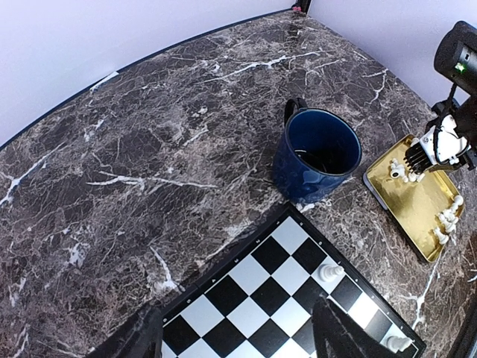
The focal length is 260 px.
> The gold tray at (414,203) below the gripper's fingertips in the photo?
no
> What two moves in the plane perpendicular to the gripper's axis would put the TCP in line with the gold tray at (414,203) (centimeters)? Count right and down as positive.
(28.0, 7.9)
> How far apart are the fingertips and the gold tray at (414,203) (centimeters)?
36.7
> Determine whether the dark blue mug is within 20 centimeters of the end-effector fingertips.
no
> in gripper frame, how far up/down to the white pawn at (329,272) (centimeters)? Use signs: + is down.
10.6
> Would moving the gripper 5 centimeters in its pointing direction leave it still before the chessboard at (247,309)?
yes
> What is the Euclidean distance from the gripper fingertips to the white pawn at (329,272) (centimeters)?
19.4
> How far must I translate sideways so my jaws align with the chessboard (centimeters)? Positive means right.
1.3
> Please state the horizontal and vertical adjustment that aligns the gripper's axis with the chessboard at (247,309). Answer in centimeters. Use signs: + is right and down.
(1.3, 12.7)
